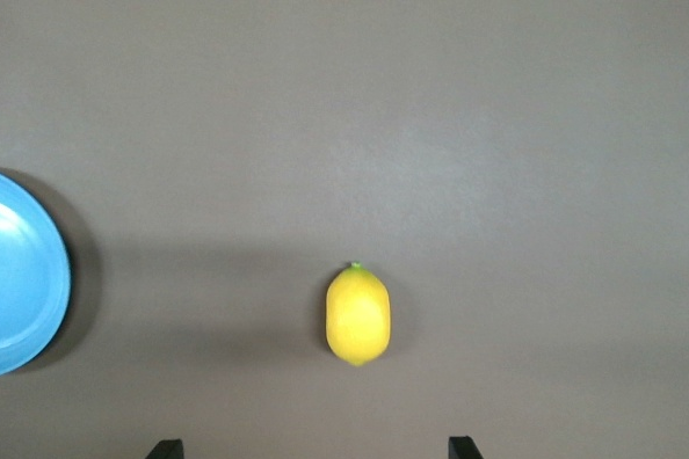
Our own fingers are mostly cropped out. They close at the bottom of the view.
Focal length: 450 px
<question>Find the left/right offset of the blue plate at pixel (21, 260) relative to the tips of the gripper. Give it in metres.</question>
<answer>left by 0.288</answer>
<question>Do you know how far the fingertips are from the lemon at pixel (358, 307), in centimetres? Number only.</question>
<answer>22.2</answer>
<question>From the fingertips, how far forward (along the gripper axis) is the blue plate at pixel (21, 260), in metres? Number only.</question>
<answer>0.257</answer>
